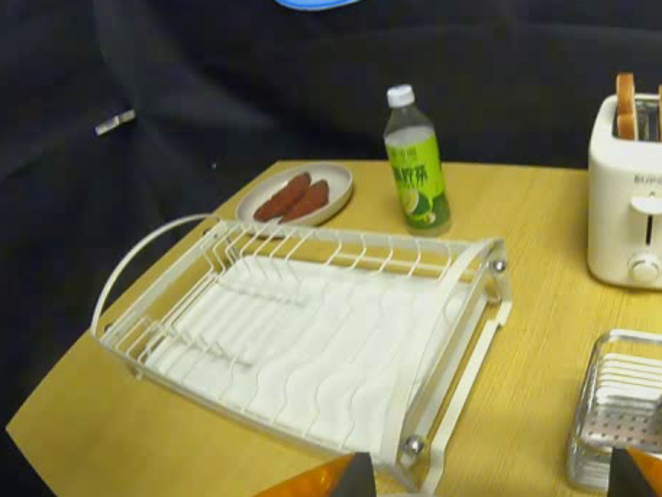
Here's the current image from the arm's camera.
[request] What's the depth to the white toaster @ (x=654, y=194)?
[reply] 323 millimeters
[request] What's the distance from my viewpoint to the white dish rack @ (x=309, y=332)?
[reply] 495 millimeters
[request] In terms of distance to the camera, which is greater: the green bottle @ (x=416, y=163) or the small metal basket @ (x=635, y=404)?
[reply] the green bottle
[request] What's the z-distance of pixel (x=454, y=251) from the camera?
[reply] 422 millimeters
